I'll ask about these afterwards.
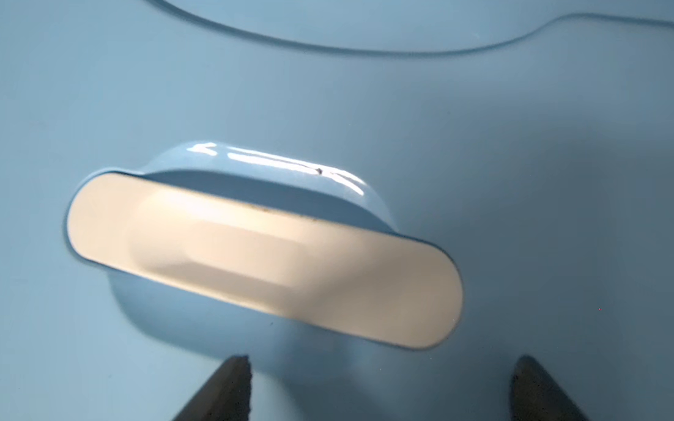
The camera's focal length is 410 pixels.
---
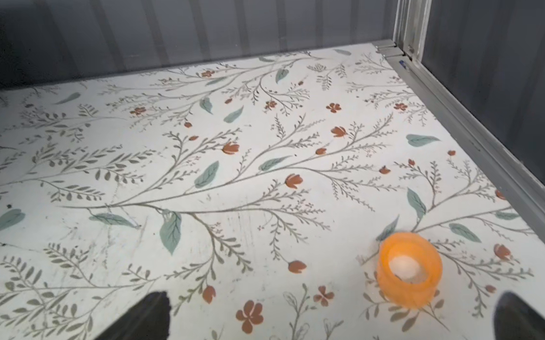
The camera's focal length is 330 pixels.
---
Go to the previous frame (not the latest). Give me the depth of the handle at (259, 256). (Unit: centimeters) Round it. The camera depth at the handle at (259, 256) is 12 cm.
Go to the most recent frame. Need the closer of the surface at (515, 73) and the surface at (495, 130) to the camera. Of the two, the surface at (515, 73) and the surface at (495, 130), the one nearest the camera is the surface at (515, 73).
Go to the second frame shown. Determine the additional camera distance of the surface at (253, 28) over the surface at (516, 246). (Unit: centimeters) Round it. The surface at (253, 28) is more remote from the camera than the surface at (516, 246) by 25 cm.
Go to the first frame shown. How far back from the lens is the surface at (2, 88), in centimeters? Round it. The estimated depth of the surface at (2, 88) from the camera is 14 cm.
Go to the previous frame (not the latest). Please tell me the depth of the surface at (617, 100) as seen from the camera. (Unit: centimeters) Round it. Measured from the camera, the surface at (617, 100) is 10 cm away.
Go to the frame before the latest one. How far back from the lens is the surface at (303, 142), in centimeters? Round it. The surface at (303, 142) sits 12 cm from the camera.
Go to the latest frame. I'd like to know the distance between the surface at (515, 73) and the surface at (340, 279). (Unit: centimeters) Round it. From the surface at (515, 73) to the surface at (340, 279) it is 28 cm.
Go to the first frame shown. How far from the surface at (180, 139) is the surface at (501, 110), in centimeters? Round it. Measured point to point, the surface at (501, 110) and the surface at (180, 139) are 9 cm apart.
